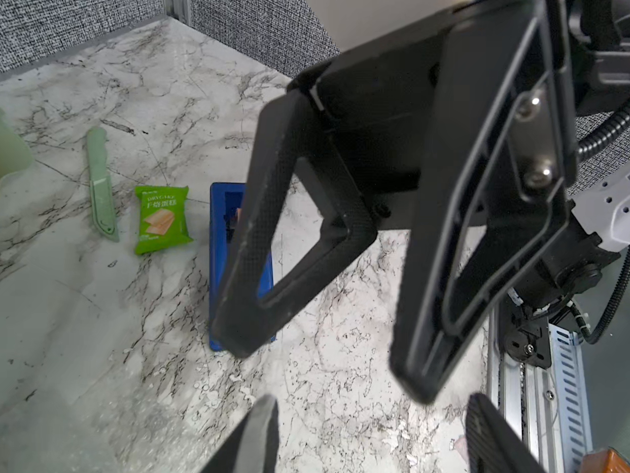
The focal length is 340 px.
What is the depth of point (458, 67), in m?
0.077
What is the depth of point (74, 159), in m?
0.390
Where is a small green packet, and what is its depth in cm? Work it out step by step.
Pixel: (161, 201)
Edges: (163, 186), (164, 248)
Span in pixels = sqrt((164 - 163)^2 + (248 - 186)^2) = 62 px
Actual span ≈ 7.0 cm
Depth = focal length * actual span / span in pixels = 340 * 7.0 / 62 = 38.4 cm
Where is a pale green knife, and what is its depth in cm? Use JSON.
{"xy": [100, 186], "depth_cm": 37.5}
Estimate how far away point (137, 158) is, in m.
0.417
